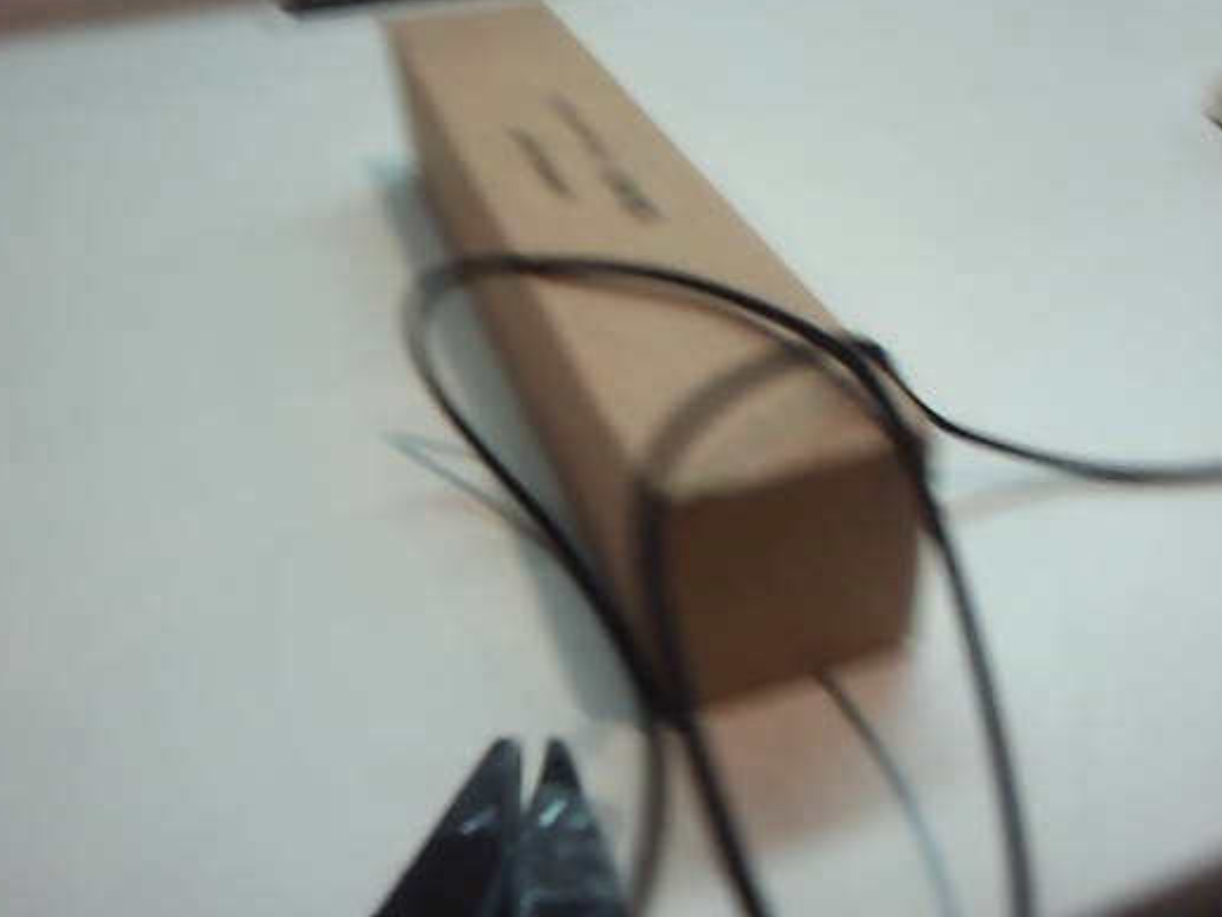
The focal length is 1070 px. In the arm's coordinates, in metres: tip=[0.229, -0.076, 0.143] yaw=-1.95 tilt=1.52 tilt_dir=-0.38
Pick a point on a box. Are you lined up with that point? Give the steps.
Box: at (615, 376)
Spot straight below the gripper: below the picture
Error right in the picture ≈ 0.001 m
Error up in the picture ≈ 0.144 m
Picture right, in the arm's axes = (cos(yaw), sin(yaw)) = (cos(-1.95), sin(-1.95)) = (-0.370, -0.929)
Picture up, in the arm's axes = (-sin(yaw), cos(yaw)) = (0.929, -0.370)
Move = error right * picture right + error up * picture up = 0.001 * (-0.370, -0.929) + 0.144 * (0.929, -0.370) = (0.133, -0.054) m
New position = tip + move = (0.229, -0.076) + (0.133, -0.054) = (0.362, -0.130) m
Length of the move = sqrt(0.133^2 + (-0.054)^2) = 0.144 m
Lined up (within 0.02 m)? 0.144 >= 0.02, so no
